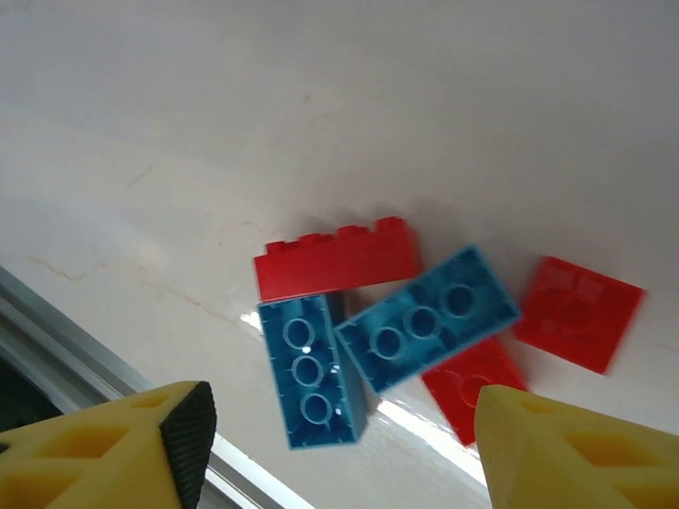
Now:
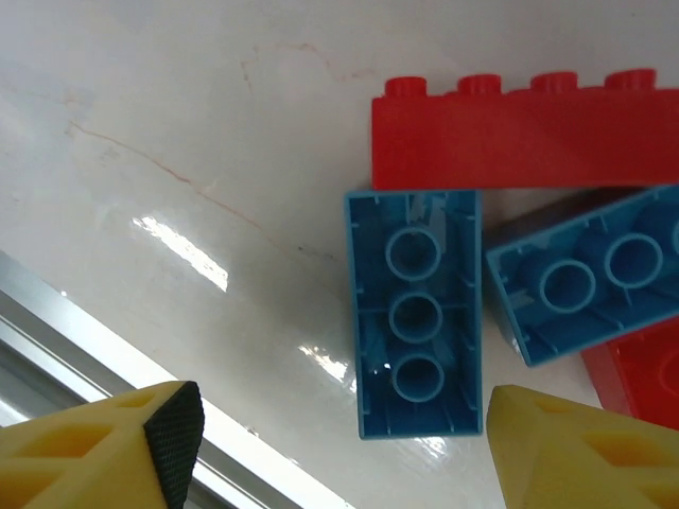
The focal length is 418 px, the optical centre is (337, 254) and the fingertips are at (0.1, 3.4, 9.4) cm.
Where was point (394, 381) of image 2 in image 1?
[303, 411]
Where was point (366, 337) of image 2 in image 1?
[283, 385]
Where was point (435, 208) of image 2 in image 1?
[306, 306]
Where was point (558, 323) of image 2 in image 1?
[390, 366]
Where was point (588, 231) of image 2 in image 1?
[395, 307]
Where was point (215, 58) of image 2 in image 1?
[205, 236]
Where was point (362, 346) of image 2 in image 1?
[280, 391]
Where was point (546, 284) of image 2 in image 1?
[377, 343]
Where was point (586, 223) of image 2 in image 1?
[385, 303]
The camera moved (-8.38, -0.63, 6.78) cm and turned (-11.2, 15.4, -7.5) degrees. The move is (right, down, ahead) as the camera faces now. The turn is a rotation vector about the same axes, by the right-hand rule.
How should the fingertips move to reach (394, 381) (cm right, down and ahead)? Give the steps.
Same point in image 1: (303, 411)
Lens distortion: small
Corrected for the turn = (303, 411) rotated by (11.2, -15.4, 7.5) degrees = (174, 317)
Parallax in x = 174 - 394 = -220 px
Pixels from centre = 174 - 337 = -163 px
Depth = (focal length × move right - pixels from centre × move ahead) / parallax = (418 × (-8.38) - (-163) × 6.78) / (-220) = (-3502.84 - (-1105.14)) / (-220) = -2397.7 / (-220) = 10.9 cm
Right of the camera = (x - centre x) × depth / focal length = (394 - 337) × 10.9 / 418 = 1.5 cm
Down from the camera = (y - centre y) × depth / focal length = (381 - 254) × 10.9 / 418 = 3.3 cm
From the fingertips = (right, down, depth) - fingertips = (1.5, 3.3, 10.9) - (0.1, 3.4, 9.4) = (1.4, -0.1, 1.5) cm
Between the fingers? maybe
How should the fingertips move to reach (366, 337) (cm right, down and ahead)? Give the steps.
Same point in image 1: (283, 385)
Lens distortion: small
Corrected for the turn = (283, 385) rotated by (11.2, -15.4, 7.5) degrees = (154, 290)
Parallax in x = 154 - 366 = -212 px
Pixels from centre = 154 - 337 = -183 px
Depth = (focal length × move right - pixels from centre × move ahead) / parallax = (418 × (-8.38) - (-183) × 6.78) / (-212) = (-3502.84 - (-1240.74)) / (-212) = -2262.1 / (-212) = 10.7 cm
Right of the camera = (x - centre x) × depth / focal length = (366 - 337) × 10.7 / 418 = 0.7 cm
Down from the camera = (y - centre y) × depth / focal length = (337 - 254) × 10.7 / 418 = 2.1 cm
From the fingertips = (right, down, depth) - fingertips = (0.7, 2.1, 10.7) - (0.1, 3.4, 9.4) = (0.6, -1.3, 1.3) cm
Between the fingers? no
